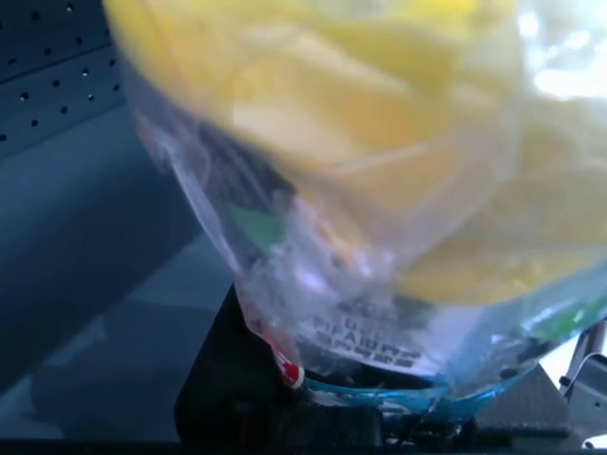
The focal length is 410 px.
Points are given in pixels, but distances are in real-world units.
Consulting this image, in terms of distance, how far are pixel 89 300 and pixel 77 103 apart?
178mm

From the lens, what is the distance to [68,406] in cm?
22.0

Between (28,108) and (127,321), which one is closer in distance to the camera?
(127,321)

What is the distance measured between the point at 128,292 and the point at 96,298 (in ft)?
0.06

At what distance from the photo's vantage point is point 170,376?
0.24m

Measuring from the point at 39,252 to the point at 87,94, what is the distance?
0.15m

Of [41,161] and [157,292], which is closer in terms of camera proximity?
[157,292]

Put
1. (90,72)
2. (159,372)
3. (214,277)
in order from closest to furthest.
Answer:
(159,372) → (214,277) → (90,72)

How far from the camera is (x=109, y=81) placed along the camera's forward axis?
0.36m

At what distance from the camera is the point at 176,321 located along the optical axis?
261mm

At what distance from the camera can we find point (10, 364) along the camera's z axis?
0.23 m

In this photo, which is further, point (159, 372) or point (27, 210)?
point (27, 210)

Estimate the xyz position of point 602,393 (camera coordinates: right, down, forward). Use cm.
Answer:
(33.1, 18.4, 44.6)

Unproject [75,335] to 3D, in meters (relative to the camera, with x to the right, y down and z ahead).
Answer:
(-0.132, 0.063, 0.244)

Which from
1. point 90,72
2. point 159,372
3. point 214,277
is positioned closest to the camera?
point 159,372

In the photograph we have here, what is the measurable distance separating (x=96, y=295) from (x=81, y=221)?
2.45 inches

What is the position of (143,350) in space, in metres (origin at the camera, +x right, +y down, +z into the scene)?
(-0.093, 0.072, 0.246)

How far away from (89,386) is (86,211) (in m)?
0.13

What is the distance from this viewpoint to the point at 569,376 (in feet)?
1.53

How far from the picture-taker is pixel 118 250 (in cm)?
28.6

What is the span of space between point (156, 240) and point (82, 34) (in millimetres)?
169

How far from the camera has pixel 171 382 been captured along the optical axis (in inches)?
9.36

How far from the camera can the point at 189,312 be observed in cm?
26.7
